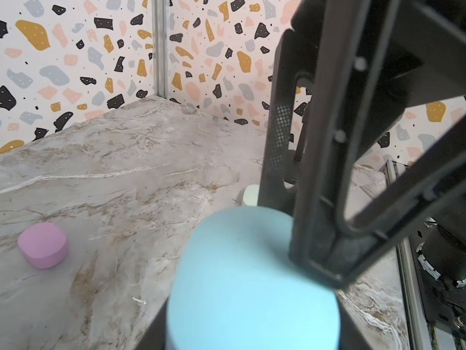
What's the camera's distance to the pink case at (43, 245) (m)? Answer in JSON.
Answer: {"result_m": 0.305}
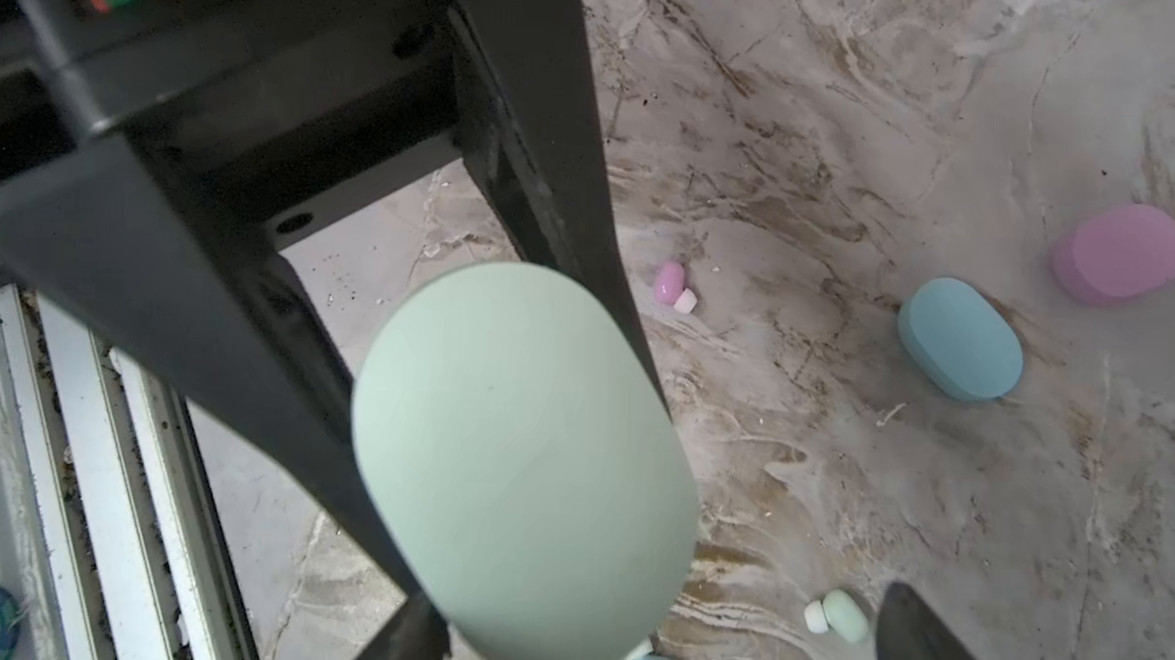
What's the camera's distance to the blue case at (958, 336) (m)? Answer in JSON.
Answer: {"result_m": 0.309}
